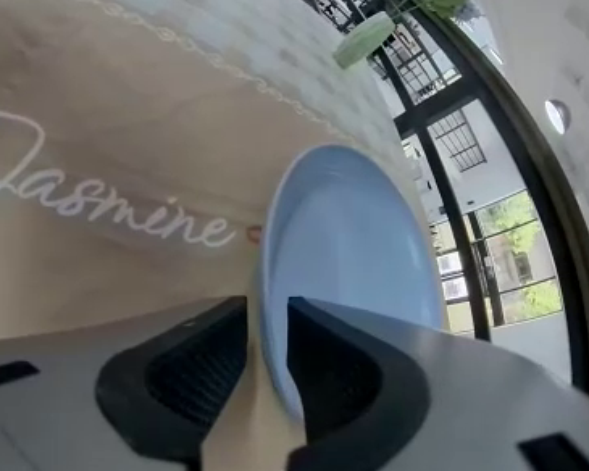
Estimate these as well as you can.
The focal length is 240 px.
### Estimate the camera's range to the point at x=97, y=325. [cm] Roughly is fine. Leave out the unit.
9

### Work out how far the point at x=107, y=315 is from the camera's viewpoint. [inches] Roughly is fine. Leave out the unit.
4

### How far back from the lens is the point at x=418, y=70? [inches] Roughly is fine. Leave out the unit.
128

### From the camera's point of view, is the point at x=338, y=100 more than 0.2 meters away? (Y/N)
Y

